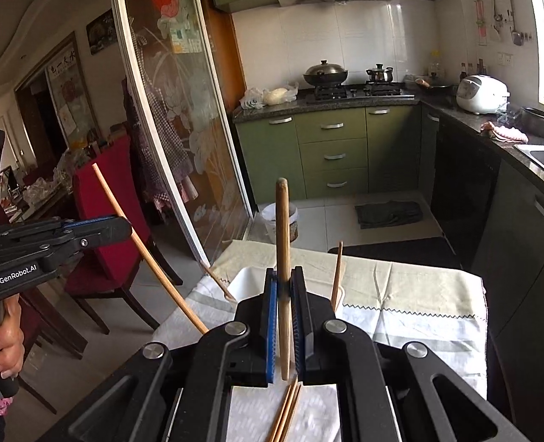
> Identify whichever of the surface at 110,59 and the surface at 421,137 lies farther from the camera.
the surface at 110,59
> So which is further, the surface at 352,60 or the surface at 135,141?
the surface at 352,60
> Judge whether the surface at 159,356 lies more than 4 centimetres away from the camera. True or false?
true
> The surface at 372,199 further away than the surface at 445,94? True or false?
true
